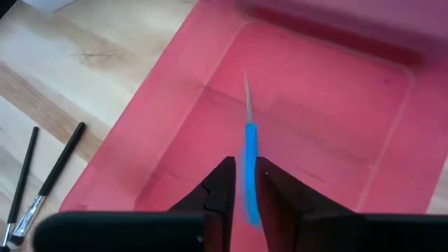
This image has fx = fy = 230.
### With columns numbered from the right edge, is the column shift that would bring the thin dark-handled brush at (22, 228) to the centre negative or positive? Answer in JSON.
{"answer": "negative"}

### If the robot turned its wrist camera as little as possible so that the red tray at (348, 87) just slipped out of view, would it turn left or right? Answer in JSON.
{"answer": "left"}

